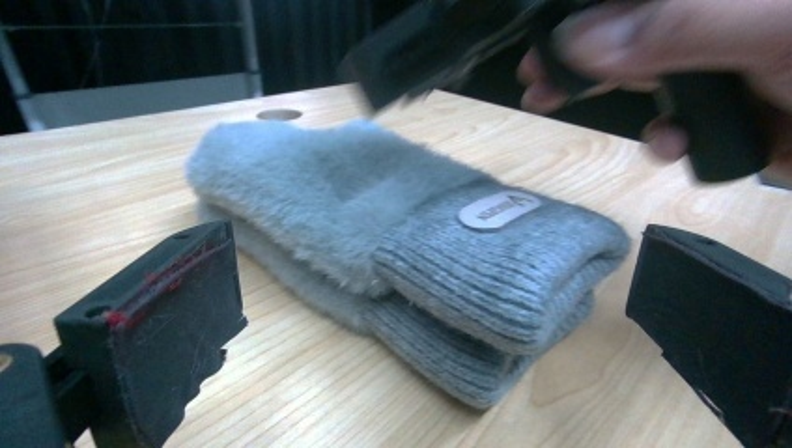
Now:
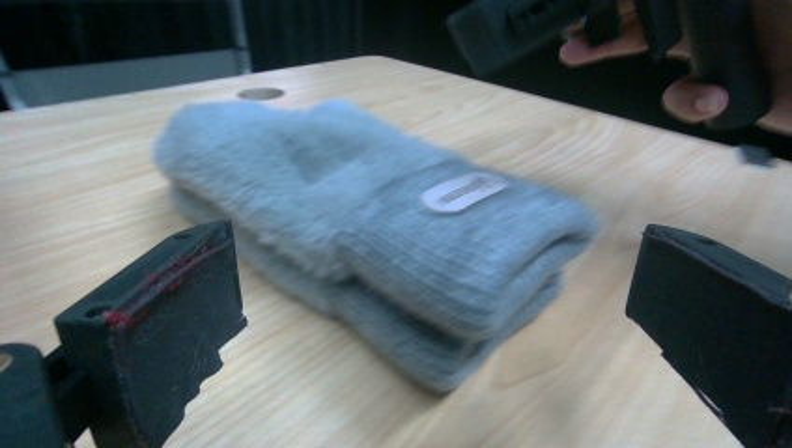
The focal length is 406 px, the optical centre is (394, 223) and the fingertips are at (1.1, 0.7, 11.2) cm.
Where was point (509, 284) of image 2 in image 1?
[551, 300]
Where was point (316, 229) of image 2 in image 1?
[354, 245]
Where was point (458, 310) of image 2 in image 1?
[503, 326]
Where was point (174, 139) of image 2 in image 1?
[209, 156]
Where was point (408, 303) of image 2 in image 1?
[449, 319]
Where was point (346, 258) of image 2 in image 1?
[383, 274]
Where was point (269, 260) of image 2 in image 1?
[302, 276]
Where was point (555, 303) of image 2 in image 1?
[588, 321]
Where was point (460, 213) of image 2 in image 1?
[499, 230]
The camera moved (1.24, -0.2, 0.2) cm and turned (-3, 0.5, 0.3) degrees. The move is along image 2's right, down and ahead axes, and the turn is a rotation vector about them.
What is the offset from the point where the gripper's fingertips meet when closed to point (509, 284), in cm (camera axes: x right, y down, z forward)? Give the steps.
In image 1: (551, 300)
Lens distortion: small
Without the rotation = (551, 300) rotated by (3, -0.5, -0.3) degrees = (546, 277)
Parallax in x = 546 - 509 = 37 px
Pixels from centre = 546 - 394 = 152 px
Depth = (focal length * move right - pixels from centre * move ahead) / parallax = (406 * 1.24 - 152 * 0.2) / 37 = (503.44 - 30.4) / 37 = 473.04 / 37 = 12.8 cm
Right of the camera = (x - centre x) * depth / focal length = (509 - 394) * 12.8 / 406 = 3.6 cm
Down from the camera = (y - centre y) * depth / focal length = (284 - 223) * 12.8 / 406 = 1.9 cm
Offset = (right, down, depth) - fingertips = (3.6, 1.9, 12.8) - (1.1, 0.7, 11.2) = (2.5, 1.2, 1.6) cm
Is that point where the fingertips would close? maybe
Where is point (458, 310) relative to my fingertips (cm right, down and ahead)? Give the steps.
In image 1: (503, 326)
Lens distortion: small
Without the rotation = (503, 326) rotated by (3, -0.5, -0.3) degrees = (498, 303)
Parallax in x = 498 - 458 = 40 px
Pixels from centre = 498 - 394 = 104 px
Depth = (focal length * move right - pixels from centre * move ahead) / parallax = (406 * 1.24 - 104 * 0.2) / 40 = (503.44 - 20.8) / 40 = 482.64 / 40 = 12.1 cm
Right of the camera = (x - centre x) * depth / focal length = (458 - 394) * 12.1 / 406 = 1.9 cm
Down from the camera = (y - centre y) * depth / focal length = (310 - 223) * 12.1 / 406 = 2.6 cm
Offset = (right, down, depth) - fingertips = (1.9, 2.6, 12.1) - (1.1, 0.7, 11.2) = (0.8, 1.9, 0.9) cm
Is that point where the fingertips would close? no
